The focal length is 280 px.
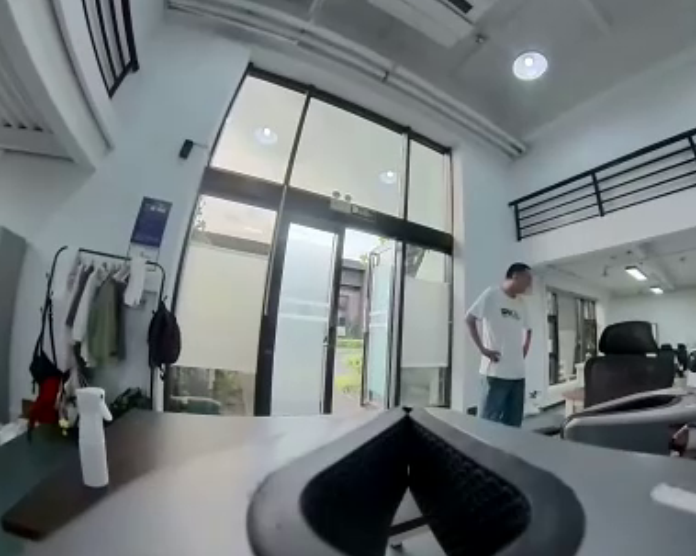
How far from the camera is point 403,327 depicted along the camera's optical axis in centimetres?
348.2

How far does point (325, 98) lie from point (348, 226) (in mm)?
1938

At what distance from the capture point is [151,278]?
7.306 feet

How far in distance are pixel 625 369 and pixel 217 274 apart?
3.344 metres

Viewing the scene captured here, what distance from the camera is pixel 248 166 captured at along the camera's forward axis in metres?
3.078

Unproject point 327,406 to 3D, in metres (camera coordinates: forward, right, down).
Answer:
(2.989, -0.258, 1.429)

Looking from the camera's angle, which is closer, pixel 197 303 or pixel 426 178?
pixel 197 303

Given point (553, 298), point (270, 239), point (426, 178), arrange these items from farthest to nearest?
1. point (553, 298)
2. point (426, 178)
3. point (270, 239)

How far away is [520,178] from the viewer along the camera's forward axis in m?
4.242

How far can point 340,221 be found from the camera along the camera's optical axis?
11.005ft

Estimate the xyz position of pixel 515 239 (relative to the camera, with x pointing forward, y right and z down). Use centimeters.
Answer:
(424.7, 288.1, -68.7)

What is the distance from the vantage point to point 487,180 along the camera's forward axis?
4.204m

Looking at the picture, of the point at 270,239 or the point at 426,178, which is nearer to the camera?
the point at 270,239

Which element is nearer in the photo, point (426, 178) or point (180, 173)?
point (180, 173)

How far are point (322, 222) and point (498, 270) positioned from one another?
2.806 meters

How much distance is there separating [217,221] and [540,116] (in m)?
5.312

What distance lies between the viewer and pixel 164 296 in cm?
221.5

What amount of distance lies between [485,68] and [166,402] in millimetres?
6227

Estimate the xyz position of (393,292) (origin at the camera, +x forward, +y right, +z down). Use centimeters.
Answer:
(351.2, 57.9, 18.9)

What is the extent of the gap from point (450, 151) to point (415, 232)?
1864 millimetres

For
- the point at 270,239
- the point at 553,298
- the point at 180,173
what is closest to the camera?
the point at 180,173

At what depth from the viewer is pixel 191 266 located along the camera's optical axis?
9.008 feet

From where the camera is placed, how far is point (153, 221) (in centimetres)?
236.2
